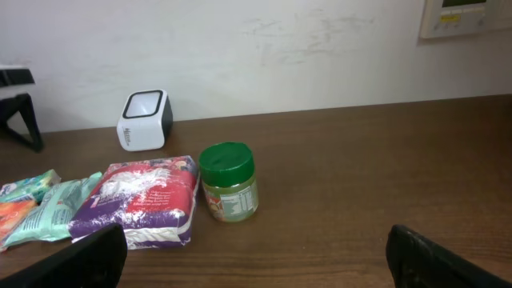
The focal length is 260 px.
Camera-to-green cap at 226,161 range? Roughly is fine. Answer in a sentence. The green cap at 226,161 has a depth from the camera of 12 inches.
